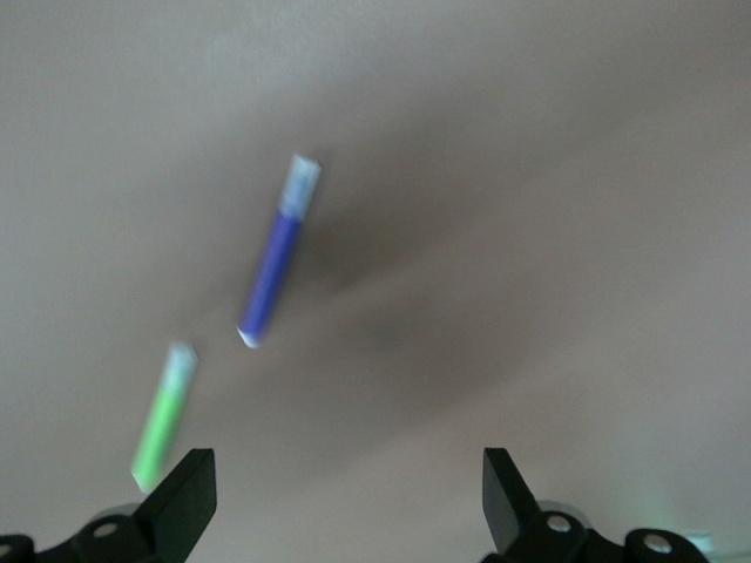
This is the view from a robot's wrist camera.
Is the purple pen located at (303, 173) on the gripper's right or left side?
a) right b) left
b
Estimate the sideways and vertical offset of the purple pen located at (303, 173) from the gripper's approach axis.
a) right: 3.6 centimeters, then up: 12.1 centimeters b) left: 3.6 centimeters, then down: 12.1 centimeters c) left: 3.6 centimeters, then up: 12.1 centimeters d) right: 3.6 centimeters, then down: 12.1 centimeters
c
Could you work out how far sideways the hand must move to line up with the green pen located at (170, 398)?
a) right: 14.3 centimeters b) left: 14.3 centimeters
b
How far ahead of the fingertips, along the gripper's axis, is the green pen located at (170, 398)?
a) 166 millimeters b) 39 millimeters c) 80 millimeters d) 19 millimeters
a
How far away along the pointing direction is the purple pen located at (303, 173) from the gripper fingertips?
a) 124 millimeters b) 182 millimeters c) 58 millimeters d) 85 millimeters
a
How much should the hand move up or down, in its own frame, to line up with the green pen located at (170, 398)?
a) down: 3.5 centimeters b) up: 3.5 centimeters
a
